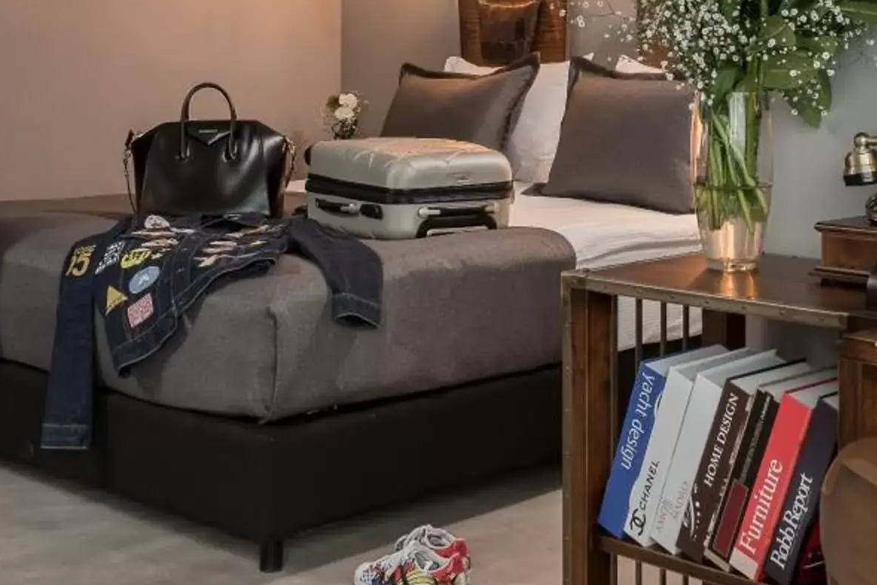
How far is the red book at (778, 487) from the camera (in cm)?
198.6
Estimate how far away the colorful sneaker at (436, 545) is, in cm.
317.8
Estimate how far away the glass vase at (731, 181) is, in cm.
224.4
